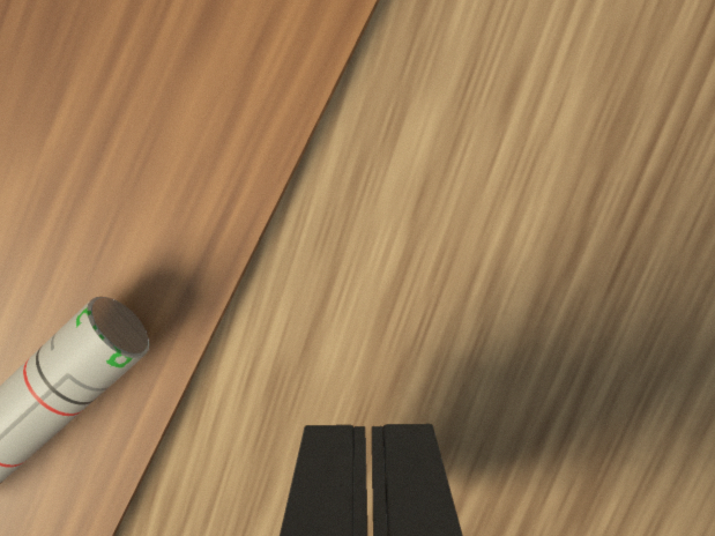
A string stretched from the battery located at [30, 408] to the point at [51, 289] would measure 2 centimetres.
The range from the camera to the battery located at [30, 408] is 11 centimetres.
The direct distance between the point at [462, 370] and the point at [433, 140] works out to 3 centimetres.
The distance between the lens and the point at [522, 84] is 10 centimetres.
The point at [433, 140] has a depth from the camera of 10 centimetres.
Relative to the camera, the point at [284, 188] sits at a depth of 11 centimetres.
